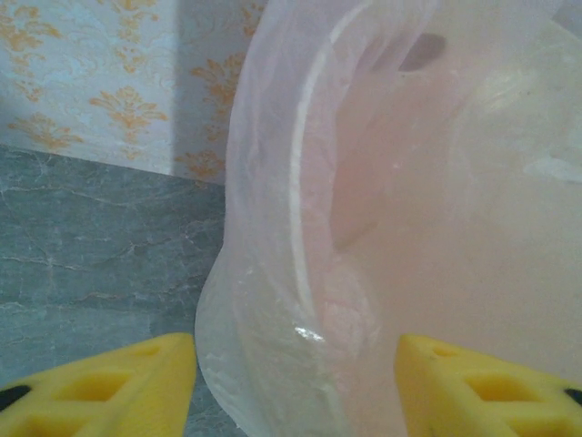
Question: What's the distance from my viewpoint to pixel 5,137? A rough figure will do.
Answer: That's 0.33 metres.

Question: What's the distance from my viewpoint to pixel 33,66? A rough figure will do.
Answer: That's 0.25 metres.

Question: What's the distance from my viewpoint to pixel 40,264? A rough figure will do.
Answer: That's 0.31 metres.

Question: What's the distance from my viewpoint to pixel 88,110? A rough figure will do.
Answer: That's 0.30 metres.

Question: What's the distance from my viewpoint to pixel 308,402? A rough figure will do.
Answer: That's 0.10 metres.

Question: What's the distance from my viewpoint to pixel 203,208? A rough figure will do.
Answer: That's 0.39 metres.

